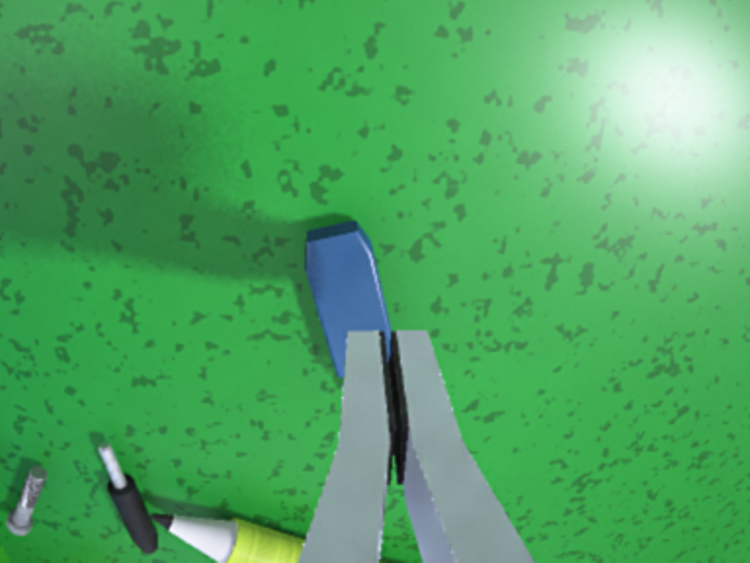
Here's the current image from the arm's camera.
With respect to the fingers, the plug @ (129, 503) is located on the left.
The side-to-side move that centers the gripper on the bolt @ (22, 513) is 117 mm to the left.
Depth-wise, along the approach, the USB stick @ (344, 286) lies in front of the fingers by 25 mm.
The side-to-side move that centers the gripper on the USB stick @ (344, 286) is 8 mm to the left.
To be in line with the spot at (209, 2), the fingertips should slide 35 mm to the left.
